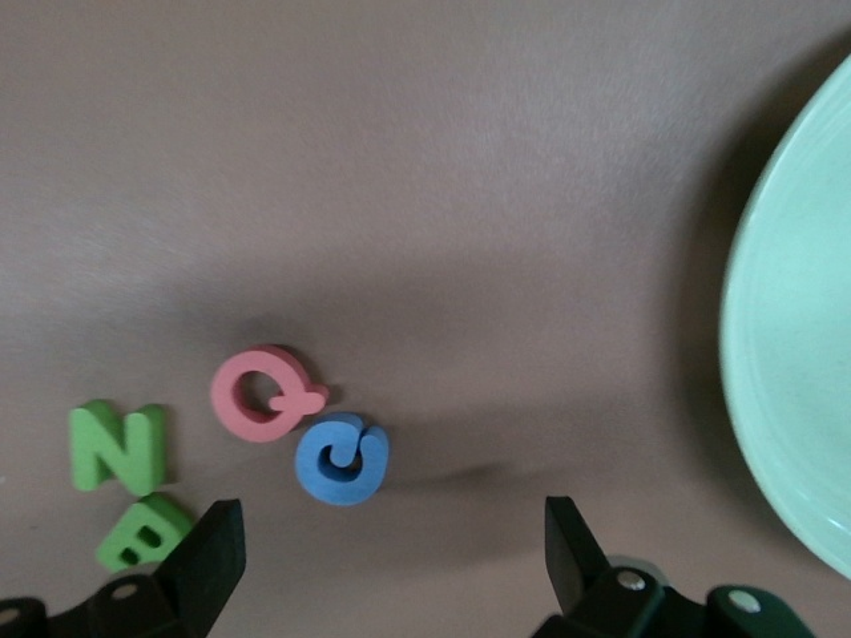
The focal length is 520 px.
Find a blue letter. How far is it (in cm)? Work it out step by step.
Pixel: (342, 459)
Edge pixels: (329, 502), (354, 414)
Span in the image = √((354 - 329)² + (502 - 414)²) = 91 px
Physical span ≈ 3.3 cm
Distance from the camera = focal length · physical span / span in the image = 520 · 3.3 / 91 = 18.9 cm
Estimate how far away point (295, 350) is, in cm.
17.9
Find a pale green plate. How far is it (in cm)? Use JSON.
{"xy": [797, 398], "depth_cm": 16.8}
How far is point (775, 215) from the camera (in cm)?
15.7
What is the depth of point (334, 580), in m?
0.195
